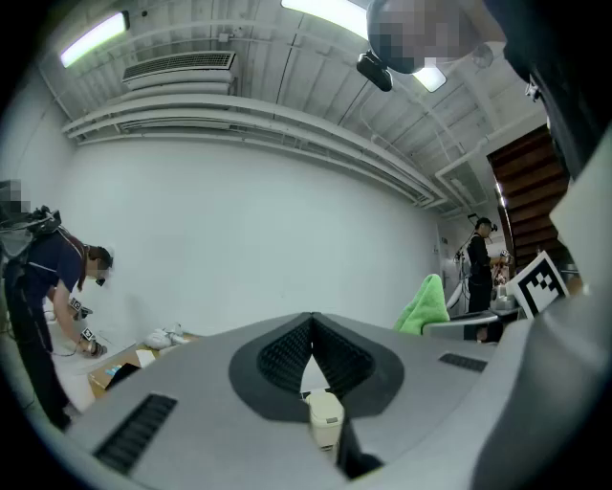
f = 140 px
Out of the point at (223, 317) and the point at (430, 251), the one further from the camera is the point at (430, 251).
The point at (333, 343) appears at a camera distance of 8cm.
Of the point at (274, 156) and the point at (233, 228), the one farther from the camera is the point at (274, 156).
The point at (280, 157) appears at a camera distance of 146cm.
